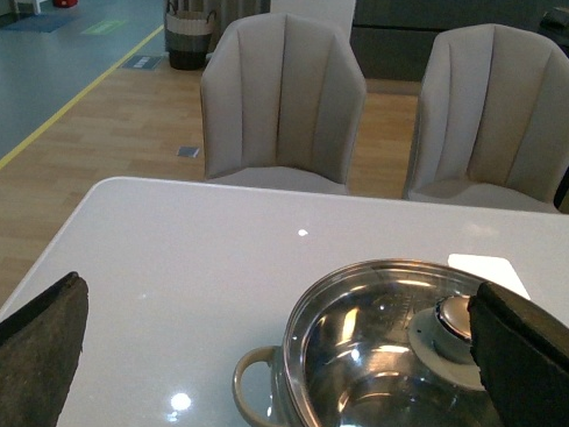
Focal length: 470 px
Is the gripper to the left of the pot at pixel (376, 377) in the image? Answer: Yes.
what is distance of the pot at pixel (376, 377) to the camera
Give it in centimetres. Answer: 43.7 cm.
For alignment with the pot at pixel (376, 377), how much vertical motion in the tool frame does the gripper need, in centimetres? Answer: 29.8 cm down.
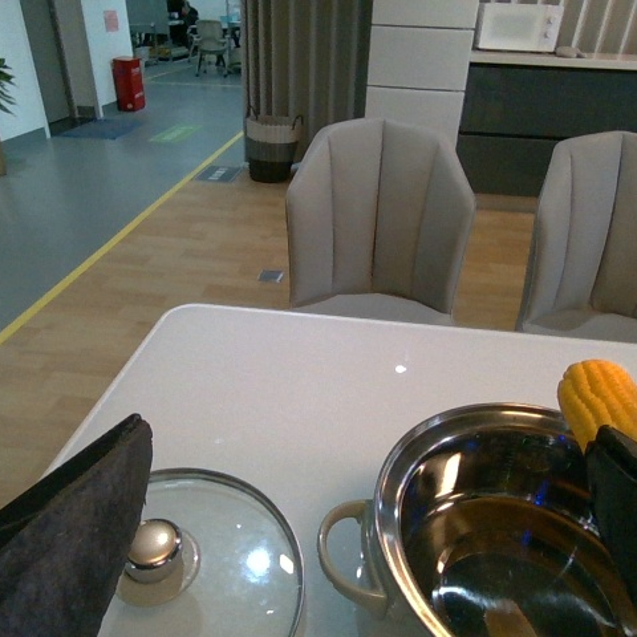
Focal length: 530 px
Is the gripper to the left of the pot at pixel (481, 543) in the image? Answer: Yes.
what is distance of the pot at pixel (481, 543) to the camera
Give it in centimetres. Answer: 43.4 cm.
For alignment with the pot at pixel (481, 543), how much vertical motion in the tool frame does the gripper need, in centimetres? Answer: 30.2 cm down.
